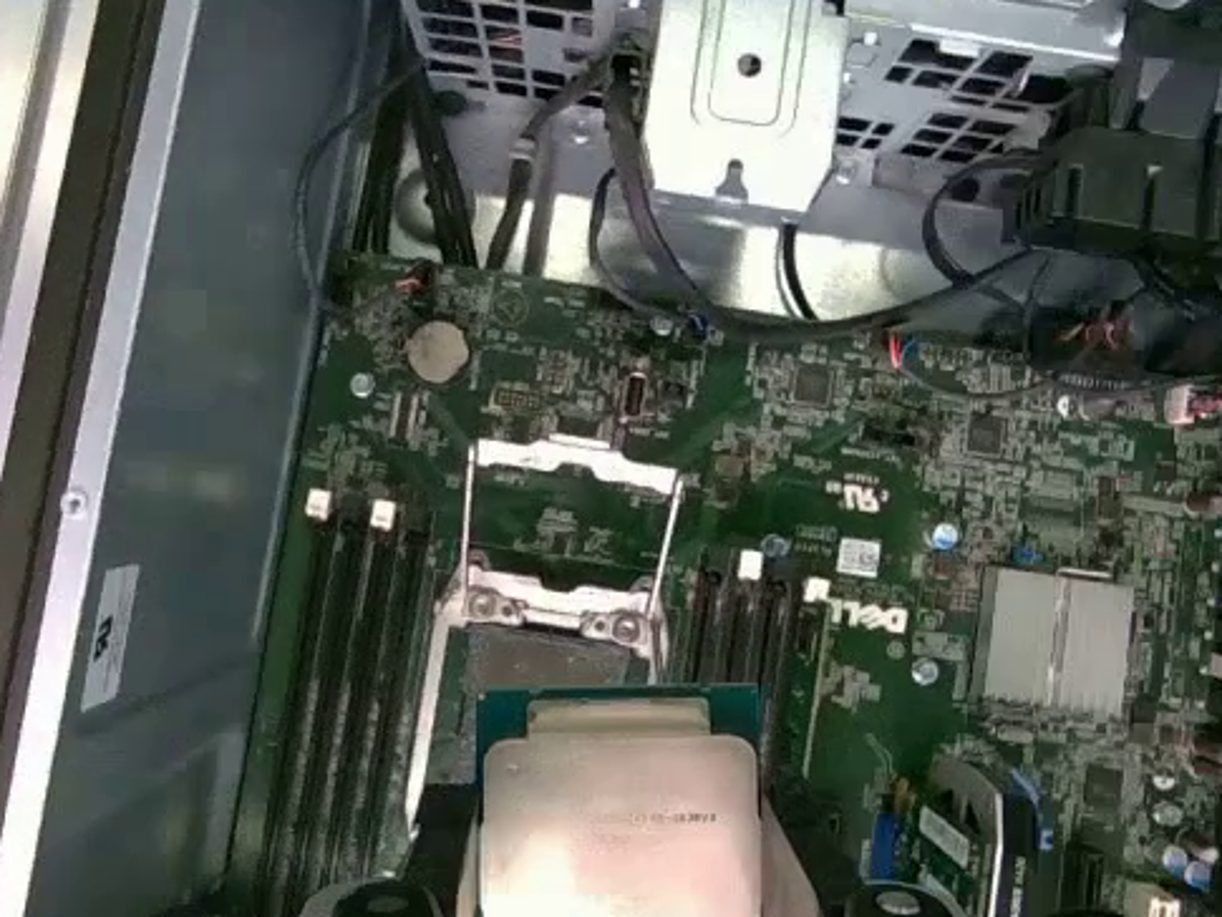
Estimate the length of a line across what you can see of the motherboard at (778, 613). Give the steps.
Actual size ≈ 30.4 cm
Opposite edges: (279, 587), (1213, 636)
Apparent size = sqrt((1213 - 279)^2 + (636 - 587)^2) = 935 px
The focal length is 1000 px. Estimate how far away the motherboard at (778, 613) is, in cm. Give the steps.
Distance from the camera = focal length * actual size / apparent size = 1000 * 30.4 / 935 = 32.5 cm
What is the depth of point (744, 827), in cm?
15.0
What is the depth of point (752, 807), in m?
0.151
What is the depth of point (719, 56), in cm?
25.5
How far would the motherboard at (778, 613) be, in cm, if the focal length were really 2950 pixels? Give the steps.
Distance from the camera = focal length * actual size / apparent size = 2950 * 30.4 / 935 = 95.9 cm
